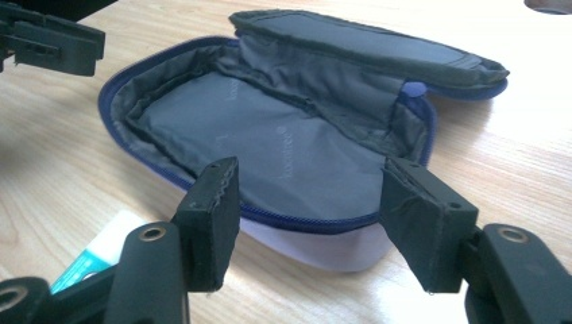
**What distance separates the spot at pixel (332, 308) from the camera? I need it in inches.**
5 in or so.

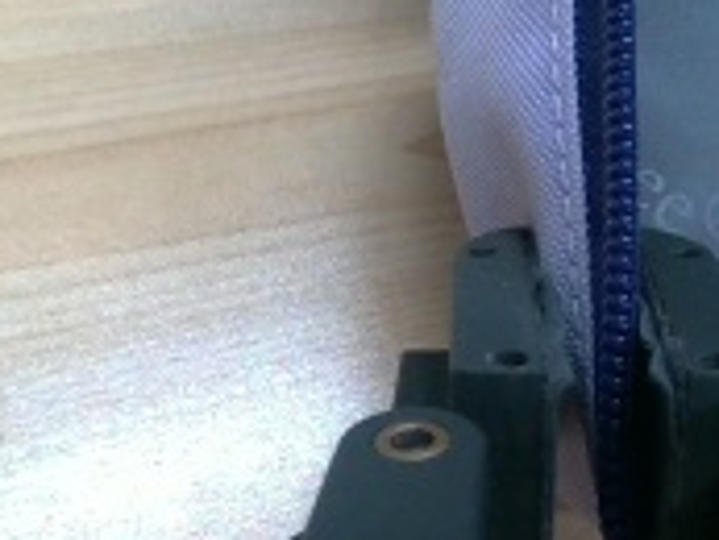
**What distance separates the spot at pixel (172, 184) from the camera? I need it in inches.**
6 in or so.

